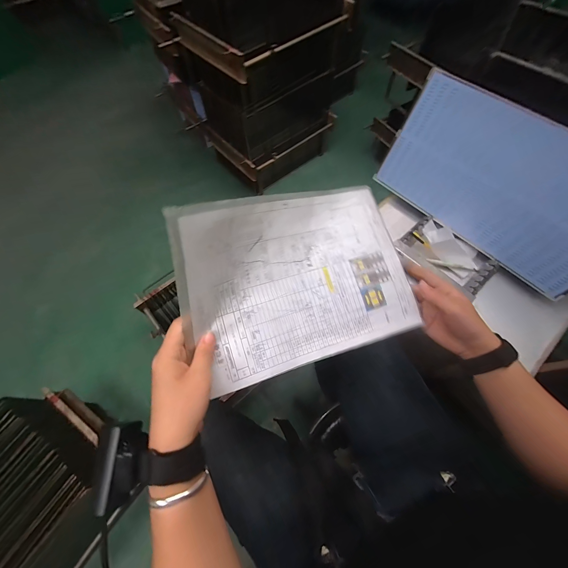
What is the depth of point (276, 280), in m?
0.278
